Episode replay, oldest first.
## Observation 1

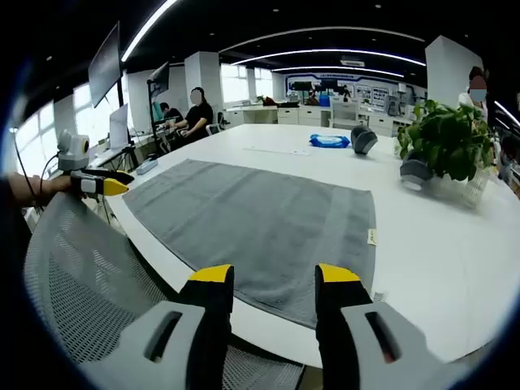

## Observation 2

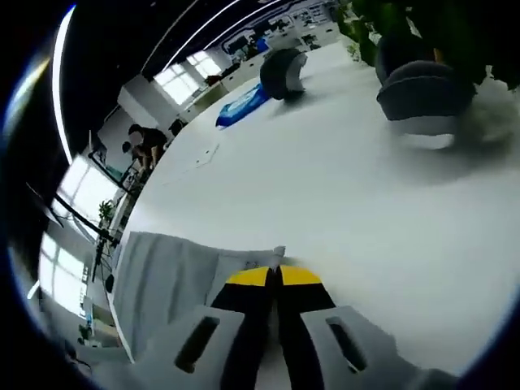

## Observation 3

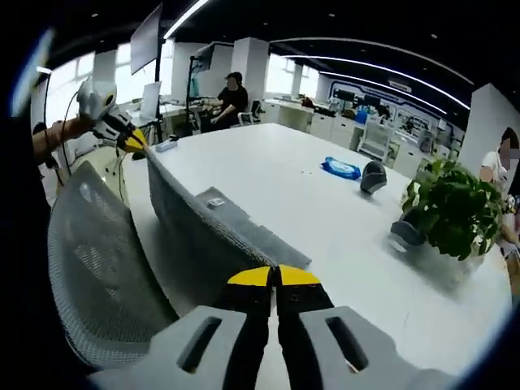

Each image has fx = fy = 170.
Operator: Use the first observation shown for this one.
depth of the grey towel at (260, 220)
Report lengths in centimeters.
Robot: 32.4cm
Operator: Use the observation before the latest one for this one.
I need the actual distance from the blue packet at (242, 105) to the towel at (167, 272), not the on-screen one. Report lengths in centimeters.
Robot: 41.3cm
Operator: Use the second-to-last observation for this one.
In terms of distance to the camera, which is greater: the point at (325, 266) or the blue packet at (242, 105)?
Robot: the blue packet at (242, 105)
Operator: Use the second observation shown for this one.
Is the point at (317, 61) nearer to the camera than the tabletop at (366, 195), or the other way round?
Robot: the tabletop at (366, 195)
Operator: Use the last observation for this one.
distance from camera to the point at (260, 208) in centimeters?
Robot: 45.5cm
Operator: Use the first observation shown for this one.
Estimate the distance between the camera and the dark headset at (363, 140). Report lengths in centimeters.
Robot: 54.9cm
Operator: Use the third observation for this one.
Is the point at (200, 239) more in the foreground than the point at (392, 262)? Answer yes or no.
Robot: yes
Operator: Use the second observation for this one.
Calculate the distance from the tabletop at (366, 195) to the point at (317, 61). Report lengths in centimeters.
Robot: 50.0cm
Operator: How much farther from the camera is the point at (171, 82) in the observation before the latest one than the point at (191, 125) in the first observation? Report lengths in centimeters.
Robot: 185.8cm
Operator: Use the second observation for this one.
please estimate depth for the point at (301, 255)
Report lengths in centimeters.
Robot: 13.2cm
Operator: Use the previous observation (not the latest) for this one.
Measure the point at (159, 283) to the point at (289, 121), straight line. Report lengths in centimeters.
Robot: 35.6cm
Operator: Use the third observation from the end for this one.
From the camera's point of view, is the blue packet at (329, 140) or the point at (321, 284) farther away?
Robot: the blue packet at (329, 140)
